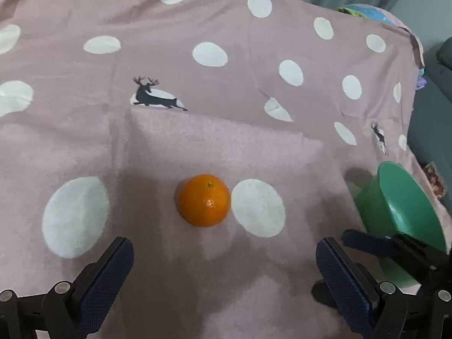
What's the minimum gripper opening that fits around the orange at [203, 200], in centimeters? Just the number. 4.3
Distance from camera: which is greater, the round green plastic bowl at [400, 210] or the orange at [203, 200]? round green plastic bowl
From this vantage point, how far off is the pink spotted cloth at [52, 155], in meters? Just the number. 0.174
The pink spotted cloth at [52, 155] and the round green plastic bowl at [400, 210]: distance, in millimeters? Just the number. 527
